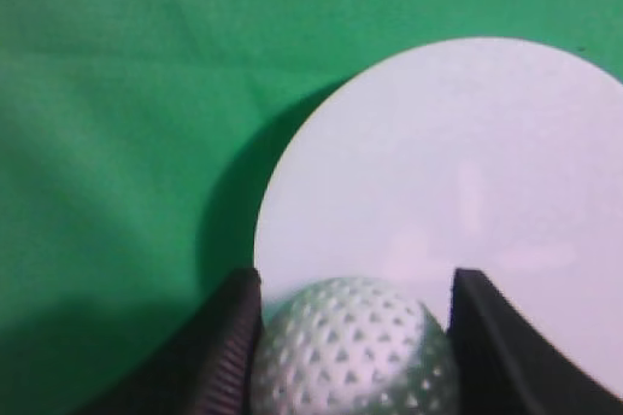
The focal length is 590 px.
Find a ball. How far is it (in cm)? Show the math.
Location: (356, 380)
Endpoints: (253, 373), (457, 373)
Size in the image = 457 − 253 = 204 px
True size ≈ 3.5 cm
Distance = focal length × true size ÷ size in the image = 590 × 3.5 ÷ 204 = 10.1 cm
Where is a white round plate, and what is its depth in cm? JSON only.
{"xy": [495, 156], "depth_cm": 16.1}
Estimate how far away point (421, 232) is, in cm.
16.5
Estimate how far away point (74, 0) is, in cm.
18.2
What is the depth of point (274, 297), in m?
0.168
